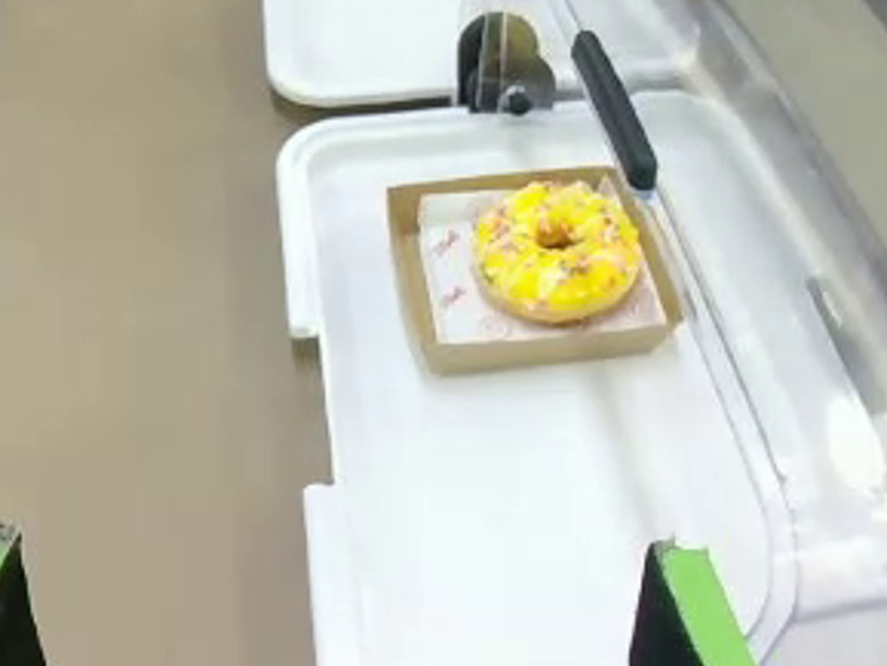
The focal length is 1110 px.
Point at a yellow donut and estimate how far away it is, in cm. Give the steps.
Pixel: (560, 256)
Endpoints: (477, 253), (639, 253)
Span in the image = 639 - 477 = 162 px
True span ≈ 9.1 cm
Depth = focal length · true span / span in the image = 1110 · 9.1 / 162 = 62.4 cm
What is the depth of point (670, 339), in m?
0.581
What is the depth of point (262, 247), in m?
0.673
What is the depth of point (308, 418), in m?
0.579
